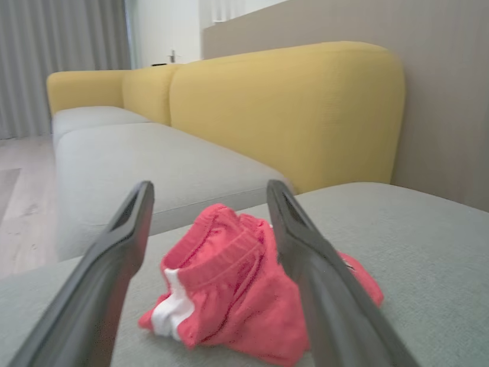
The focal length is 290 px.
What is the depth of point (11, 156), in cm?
230.5
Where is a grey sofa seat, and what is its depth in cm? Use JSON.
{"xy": [482, 280], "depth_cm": 30.2}
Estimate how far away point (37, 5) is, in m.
2.872
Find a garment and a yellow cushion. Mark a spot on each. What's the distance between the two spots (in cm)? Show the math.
Garment: at (230, 305), depth ≈ 21.4 cm
Yellow cushion: at (298, 105), depth ≈ 76.6 cm
Gap in the image plane ≈ 34.7 cm
Depth gap = 76.6 - 21.4 = 55.2 cm
Straight-line distance = √(gap in the image plane² + depth gap²) = √(34.7² + 55.2²) = 65.2 cm
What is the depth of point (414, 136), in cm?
80.5
